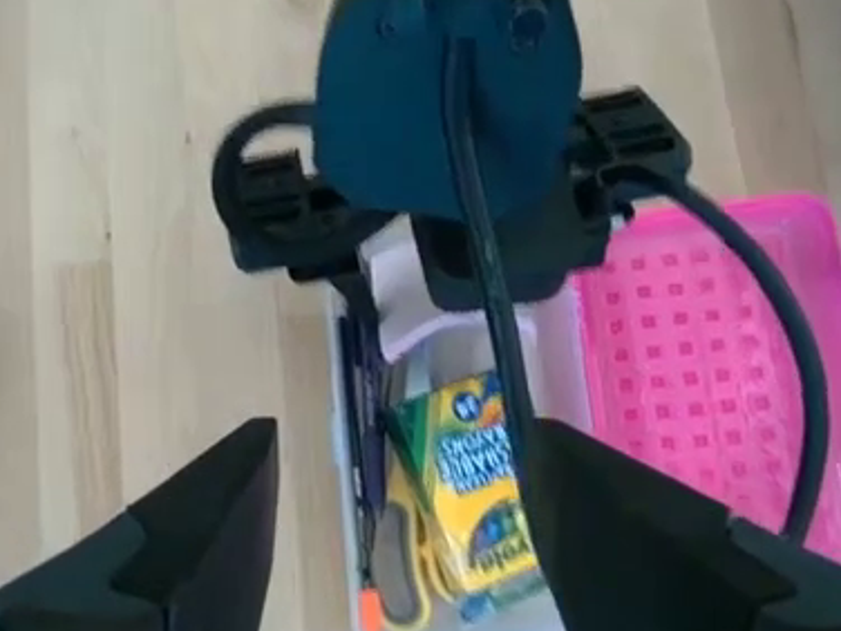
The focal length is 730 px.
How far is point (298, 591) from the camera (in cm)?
39.0
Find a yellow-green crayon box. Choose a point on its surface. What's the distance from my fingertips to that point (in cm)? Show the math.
Where the fingertips would meet: at (399, 452), depth ≈ 10.9 cm
Yellow-green crayon box: at (452, 439), depth ≈ 36.4 cm
Ahead = object depth − fingertip depth = 36.4 − 10.9 = 25.5 cm
Right of the fingertips ≈ 5.2 cm
Down from the fingertips ≈ 3.7 cm
Total distance = √(ahead² + right² + down²) = √(25.5² + 5.2² + 3.7²) = 26.3 cm
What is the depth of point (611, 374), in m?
0.41
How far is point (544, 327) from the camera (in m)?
0.40
